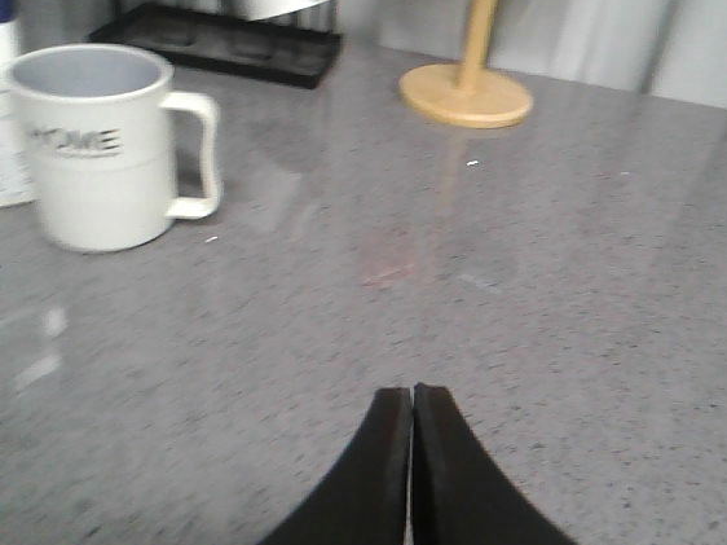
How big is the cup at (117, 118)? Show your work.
Real span ≈ 12.4 cm
Edge pixels: (100, 44), (147, 239)
Span in pixels = √((147 - 100)² + (239 - 44)²) = 201 px
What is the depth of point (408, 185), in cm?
49.7
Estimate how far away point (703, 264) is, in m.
0.460
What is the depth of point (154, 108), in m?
0.356
